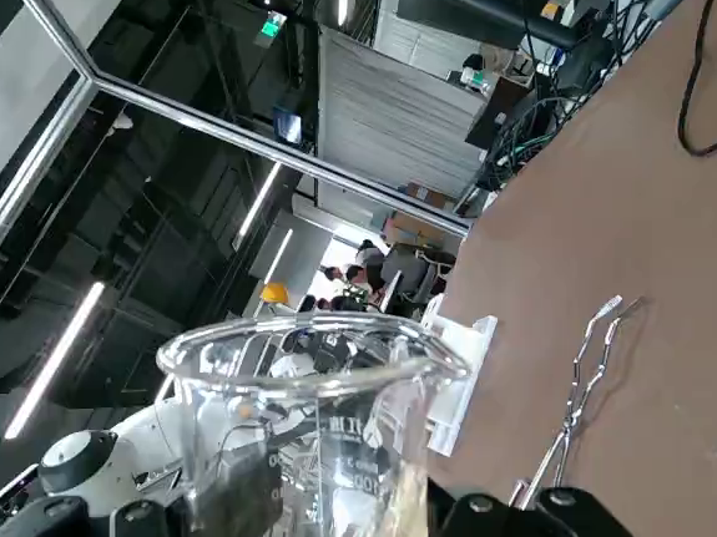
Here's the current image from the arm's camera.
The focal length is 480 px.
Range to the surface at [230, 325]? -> I'd estimate 15.4 centimetres.
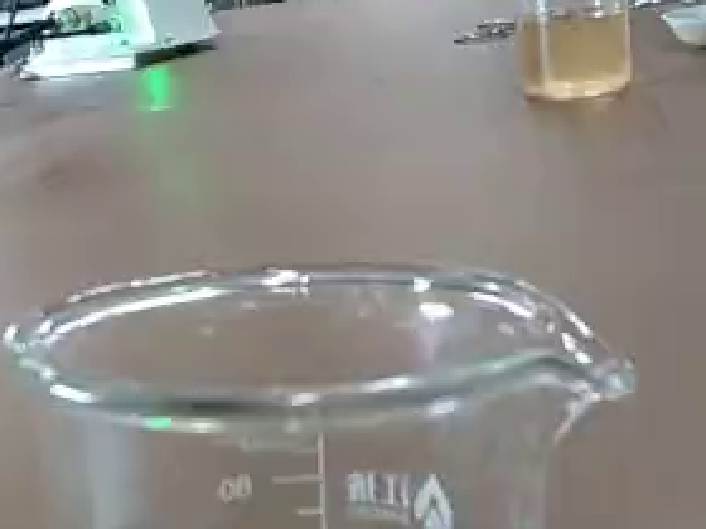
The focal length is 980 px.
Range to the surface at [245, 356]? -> I'd estimate 14.6 centimetres.
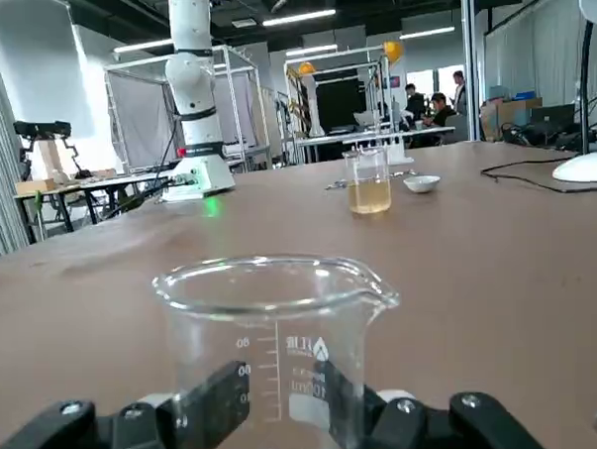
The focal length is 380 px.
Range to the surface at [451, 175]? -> I'd estimate 87.6 centimetres.
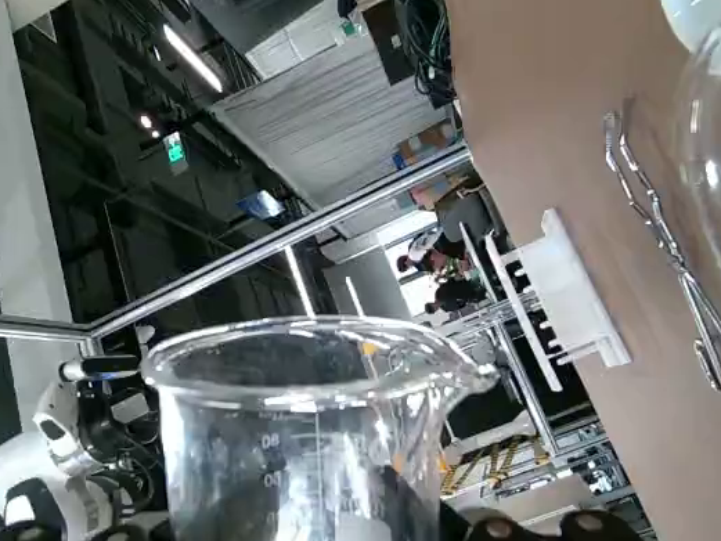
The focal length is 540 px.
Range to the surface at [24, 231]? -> I'd estimate 283.3 centimetres.
